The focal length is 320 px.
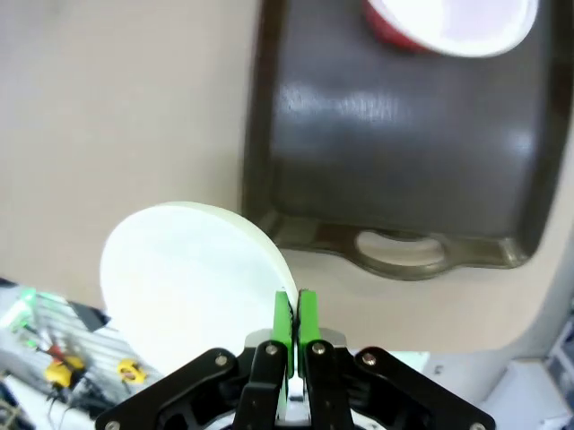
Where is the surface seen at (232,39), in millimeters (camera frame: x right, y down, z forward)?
(-44, -145, 229)

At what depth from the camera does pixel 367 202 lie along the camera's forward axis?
0.268m

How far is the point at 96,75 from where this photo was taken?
0.246m

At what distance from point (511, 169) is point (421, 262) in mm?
122

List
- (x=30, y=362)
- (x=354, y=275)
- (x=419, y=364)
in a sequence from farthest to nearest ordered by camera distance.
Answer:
1. (x=30, y=362)
2. (x=419, y=364)
3. (x=354, y=275)

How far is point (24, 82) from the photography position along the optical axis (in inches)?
9.80

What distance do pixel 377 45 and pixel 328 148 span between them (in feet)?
0.302

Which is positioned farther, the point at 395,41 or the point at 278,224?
the point at 278,224

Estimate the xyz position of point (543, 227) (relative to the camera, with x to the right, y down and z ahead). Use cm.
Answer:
(24.1, 0.6, 23.8)

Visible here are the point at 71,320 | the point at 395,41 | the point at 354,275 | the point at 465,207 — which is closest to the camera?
the point at 395,41

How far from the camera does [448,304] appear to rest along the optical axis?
0.307 meters

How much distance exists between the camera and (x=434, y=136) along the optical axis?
241 mm

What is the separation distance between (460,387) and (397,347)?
1675mm

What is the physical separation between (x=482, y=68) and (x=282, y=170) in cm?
19.2

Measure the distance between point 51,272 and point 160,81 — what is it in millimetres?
289

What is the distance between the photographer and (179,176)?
0.910 feet

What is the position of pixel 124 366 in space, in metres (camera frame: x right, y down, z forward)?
(-0.345, 0.306, 0.578)

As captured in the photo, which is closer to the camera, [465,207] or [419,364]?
[465,207]

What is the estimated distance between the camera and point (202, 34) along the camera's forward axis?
0.229 m

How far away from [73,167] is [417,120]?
330 mm

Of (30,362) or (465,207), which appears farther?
(30,362)

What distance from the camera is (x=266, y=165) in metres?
0.263

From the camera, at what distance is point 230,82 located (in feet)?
0.798
